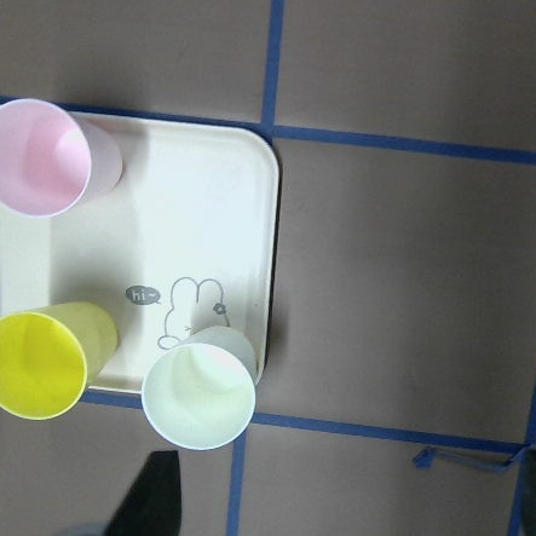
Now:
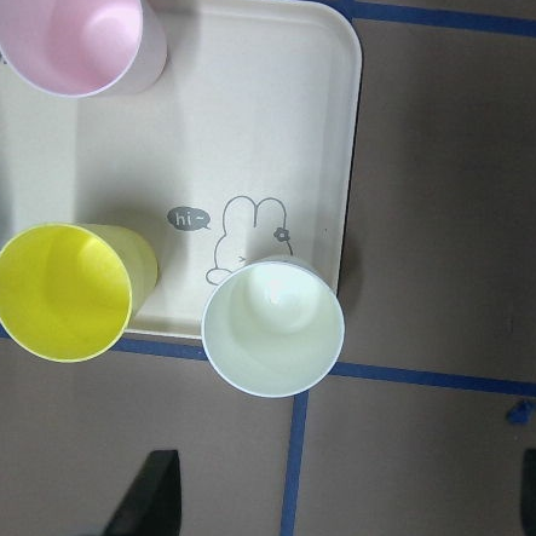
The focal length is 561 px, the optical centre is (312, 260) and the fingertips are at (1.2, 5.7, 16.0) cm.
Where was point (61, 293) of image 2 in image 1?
[34, 363]
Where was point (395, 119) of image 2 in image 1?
[310, 217]
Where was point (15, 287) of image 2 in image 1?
out of view
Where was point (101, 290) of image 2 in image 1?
[66, 360]
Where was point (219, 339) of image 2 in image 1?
[160, 401]
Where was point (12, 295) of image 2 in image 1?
out of view
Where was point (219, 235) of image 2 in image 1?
[168, 309]
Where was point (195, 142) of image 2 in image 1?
[147, 234]
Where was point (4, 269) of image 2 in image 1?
out of view
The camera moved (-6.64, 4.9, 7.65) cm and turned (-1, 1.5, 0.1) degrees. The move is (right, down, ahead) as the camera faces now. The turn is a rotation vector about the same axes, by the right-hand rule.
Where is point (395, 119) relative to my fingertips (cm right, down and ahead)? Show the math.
Match in image 1: (310, 217)
Lens distortion: small
With the camera's turn undone = (310, 217) rotated by (1, -1.5, -0.1) degrees = (295, 207)
Disparity in x = 295 − 395 = -100 px
Pixels from centre = 295 − 312 = -17 px
Depth = (focal length × move right − pixels from centre × move ahead) / disparity = (561 × (-6.64) − (-17) × 7.65) / (-100) = (-3725.04 − (-130.05)) / (-100) = -3594.99 / (-100) = 35.9 cm
Right of the camera = (x − centre x) × depth / focal length = (395 − 312) × 35.9 / 561 = 5.3 cm
Down from the camera = (y − centre y) × depth / focal length = (119 − 260) × 35.9 / 561 = -9.0 cm
From the fingertips = (right, down, depth) − fingertips = (5.3, -9.0, 35.9) − (1.2, 5.7, 16.0) = (4.1, -14.7, 19.9) cm
Between the fingers? no
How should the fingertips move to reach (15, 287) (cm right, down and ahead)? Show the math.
Match in image 1: out of view, so can't triangulate
Depth by eye ≈ 31.3 cm
Right of the camera = (x − centre x) × depth / focal length = (15 − 312) × 31.3 / 561 = -16.6 cm
Down from the camera = (y − centre y) × depth / focal length = (287 − 260) × 31.3 / 561 = 1.5 cm
From the fingertips = (right, down, depth) − fingertips = (-16.6, 1.5, 31.3) − (1.2, 5.7, 16.0) = (-17.8, -4.2, 15.3) cm
Between the fingers? no
